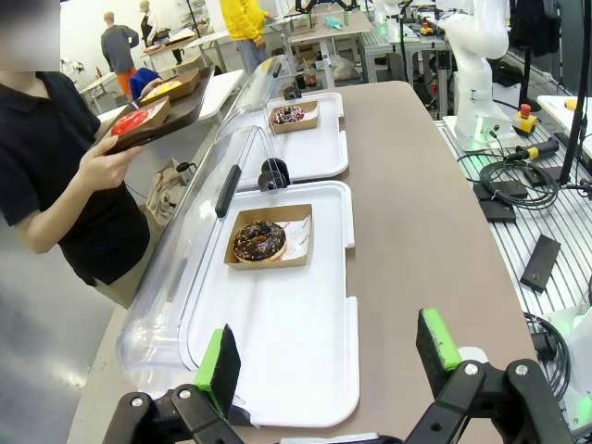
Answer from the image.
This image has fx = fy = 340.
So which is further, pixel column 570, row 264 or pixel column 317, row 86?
The more distant is pixel column 317, row 86.

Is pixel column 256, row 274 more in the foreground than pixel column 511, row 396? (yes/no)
No

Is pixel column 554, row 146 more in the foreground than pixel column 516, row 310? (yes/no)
No

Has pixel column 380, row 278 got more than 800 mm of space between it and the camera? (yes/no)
No

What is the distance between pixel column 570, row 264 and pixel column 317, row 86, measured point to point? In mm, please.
Somewhere around 2266 mm.

